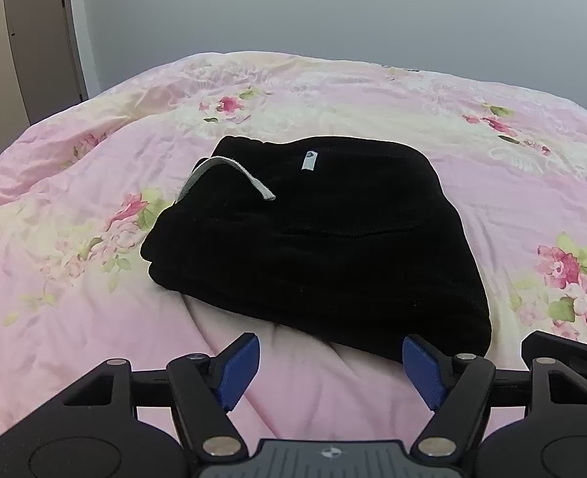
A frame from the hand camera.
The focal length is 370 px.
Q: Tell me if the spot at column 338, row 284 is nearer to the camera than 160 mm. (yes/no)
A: No.
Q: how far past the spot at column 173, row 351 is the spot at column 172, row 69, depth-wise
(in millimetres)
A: By about 640 mm.
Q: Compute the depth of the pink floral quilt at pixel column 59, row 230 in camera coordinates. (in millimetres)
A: The camera is 463 mm from the pink floral quilt at pixel column 59, row 230.
